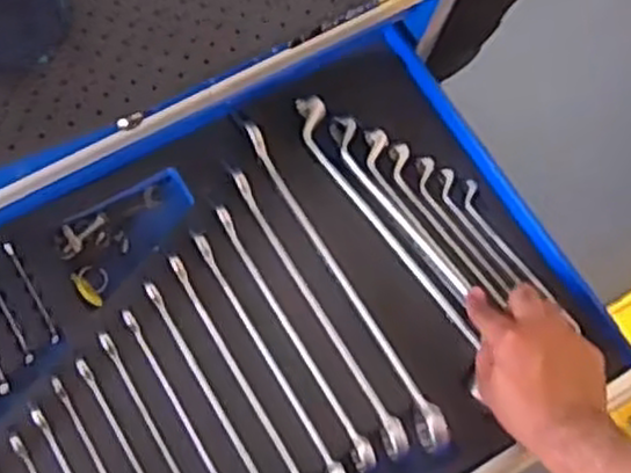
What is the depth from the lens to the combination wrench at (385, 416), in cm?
71.7
